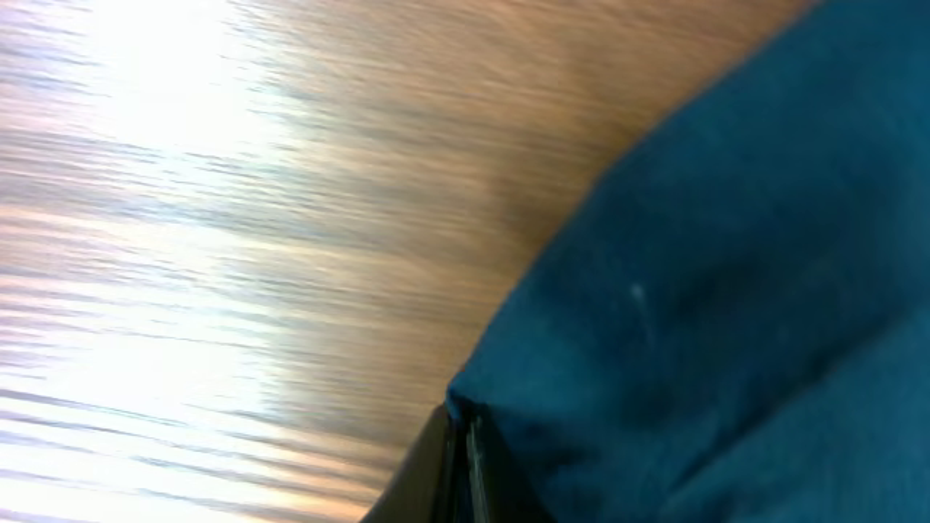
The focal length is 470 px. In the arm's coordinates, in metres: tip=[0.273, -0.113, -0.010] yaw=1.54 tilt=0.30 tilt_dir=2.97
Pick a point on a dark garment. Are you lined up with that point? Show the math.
Dark garment: pixel (695, 372)
Spot straight below the gripper: (461, 419)
Error right in the picture: about 0.051 m
Error up in the picture: about 0.010 m
Picture right, in the arm's axes = (cos(yaw), sin(yaw)) = (cos(1.54), sin(1.54)) = (0.031, 1.000)
Picture up, in the arm's axes = (-sin(yaw), cos(yaw)) = (-1.000, 0.031)
Move = error right * picture right + error up * picture up = 0.051 * (0.031, 1.000) + 0.010 * (-1.000, 0.031) = (-0.008, 0.051) m
Target = tip + move = (0.273, -0.113) + (-0.008, 0.051) = (0.265, -0.062) m
Distance to move = sqrt((-0.008)^2 + 0.051^2) = 0.052 m
Lined up (within 0.02 m)? 0.052 >= 0.02, so no
